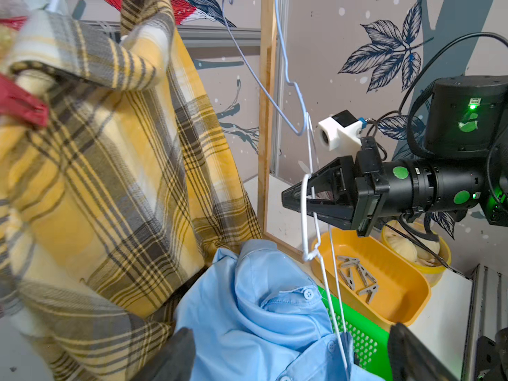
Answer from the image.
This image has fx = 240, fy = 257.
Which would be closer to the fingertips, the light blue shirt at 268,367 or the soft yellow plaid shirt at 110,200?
the soft yellow plaid shirt
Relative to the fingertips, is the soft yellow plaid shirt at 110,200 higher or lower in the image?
higher
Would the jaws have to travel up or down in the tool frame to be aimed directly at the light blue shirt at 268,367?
down
